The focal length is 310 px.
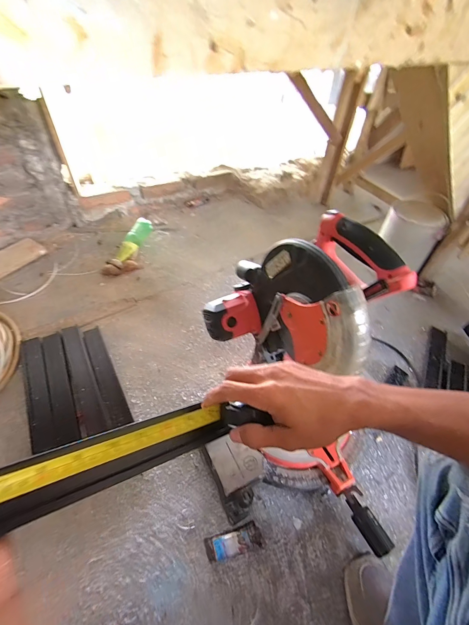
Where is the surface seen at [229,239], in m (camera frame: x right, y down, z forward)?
(-0.020, -0.282, 1.195)

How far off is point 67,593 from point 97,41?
2.530 feet

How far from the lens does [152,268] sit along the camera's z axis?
1.050m

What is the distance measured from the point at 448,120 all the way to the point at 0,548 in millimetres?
910

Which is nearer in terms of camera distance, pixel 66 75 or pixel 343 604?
pixel 66 75

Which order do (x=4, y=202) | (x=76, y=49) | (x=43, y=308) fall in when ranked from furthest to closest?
(x=4, y=202), (x=43, y=308), (x=76, y=49)

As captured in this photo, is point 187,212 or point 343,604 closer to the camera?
point 343,604

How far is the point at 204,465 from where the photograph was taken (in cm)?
65.7

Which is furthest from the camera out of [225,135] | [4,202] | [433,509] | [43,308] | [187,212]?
[225,135]

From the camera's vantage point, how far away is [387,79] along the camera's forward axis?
1117 millimetres

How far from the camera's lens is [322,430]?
28.8 centimetres

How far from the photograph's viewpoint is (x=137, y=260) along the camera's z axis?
106.3cm

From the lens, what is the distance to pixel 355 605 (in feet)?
1.646

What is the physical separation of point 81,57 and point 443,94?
0.662 metres

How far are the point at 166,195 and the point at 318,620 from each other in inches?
51.69

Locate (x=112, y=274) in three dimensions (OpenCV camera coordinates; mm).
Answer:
(-397, -125, 998)

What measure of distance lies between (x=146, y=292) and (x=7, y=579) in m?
0.822

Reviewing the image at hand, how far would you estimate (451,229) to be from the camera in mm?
941

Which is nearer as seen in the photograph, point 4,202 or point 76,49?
point 76,49

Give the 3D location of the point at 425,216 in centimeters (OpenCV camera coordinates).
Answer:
(65.6, -33.0, 105.5)

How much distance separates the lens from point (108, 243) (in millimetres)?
1116

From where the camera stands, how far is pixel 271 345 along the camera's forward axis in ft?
2.237

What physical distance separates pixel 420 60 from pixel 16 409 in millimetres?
1023
